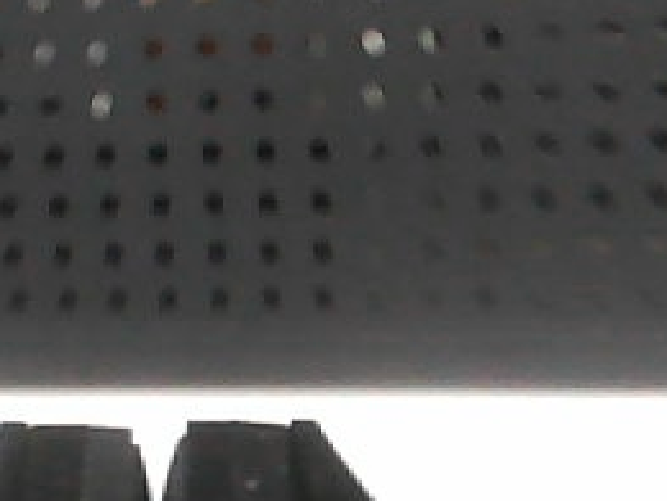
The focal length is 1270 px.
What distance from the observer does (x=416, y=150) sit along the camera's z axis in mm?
389

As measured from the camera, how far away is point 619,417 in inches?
15.70

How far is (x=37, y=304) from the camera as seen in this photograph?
0.404 metres

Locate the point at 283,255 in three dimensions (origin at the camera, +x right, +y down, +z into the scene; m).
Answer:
(-0.016, 0.002, 0.400)

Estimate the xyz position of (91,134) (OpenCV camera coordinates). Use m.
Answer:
(-0.074, -0.035, 0.385)

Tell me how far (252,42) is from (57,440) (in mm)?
281

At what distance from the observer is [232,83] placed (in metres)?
0.381

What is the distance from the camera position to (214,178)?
39.1cm

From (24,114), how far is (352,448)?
14.5 centimetres

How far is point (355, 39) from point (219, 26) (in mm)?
40

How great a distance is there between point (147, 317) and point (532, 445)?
0.124 m

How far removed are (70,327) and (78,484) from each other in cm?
31.4

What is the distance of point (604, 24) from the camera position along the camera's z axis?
1.245 ft

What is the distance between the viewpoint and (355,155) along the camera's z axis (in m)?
0.390

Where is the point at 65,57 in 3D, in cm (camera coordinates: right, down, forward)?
(-8.1, -5.8, 37.7)

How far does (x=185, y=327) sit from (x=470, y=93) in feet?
0.379

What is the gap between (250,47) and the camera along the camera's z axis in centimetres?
37.7

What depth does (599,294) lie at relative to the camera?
40.6cm
